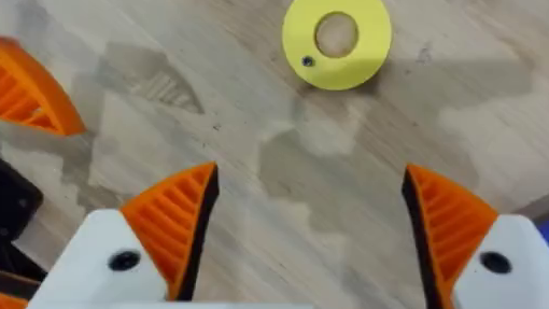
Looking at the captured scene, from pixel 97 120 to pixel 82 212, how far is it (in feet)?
0.31

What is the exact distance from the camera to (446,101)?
0.33m

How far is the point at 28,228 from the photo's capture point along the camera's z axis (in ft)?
1.36

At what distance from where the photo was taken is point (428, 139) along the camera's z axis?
0.34 meters

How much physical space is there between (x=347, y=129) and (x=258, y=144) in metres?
0.08

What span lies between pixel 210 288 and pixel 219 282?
0.01 metres

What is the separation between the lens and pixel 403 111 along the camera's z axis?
33.7 centimetres

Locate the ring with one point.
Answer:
[335, 33]

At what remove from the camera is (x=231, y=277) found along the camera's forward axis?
39.4cm

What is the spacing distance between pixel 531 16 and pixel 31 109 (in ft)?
1.18

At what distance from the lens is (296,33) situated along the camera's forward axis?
1.064 feet

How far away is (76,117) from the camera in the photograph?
0.709 ft

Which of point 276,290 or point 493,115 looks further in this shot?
point 276,290

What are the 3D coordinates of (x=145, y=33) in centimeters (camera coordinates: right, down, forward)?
(-11.4, -10.7, 35.6)

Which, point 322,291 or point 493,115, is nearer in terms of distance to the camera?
point 493,115

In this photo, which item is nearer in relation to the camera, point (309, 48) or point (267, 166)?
point (309, 48)

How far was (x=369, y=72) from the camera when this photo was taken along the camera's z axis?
31.9 centimetres

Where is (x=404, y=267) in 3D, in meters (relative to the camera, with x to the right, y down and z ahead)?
(0.122, 0.107, 0.365)
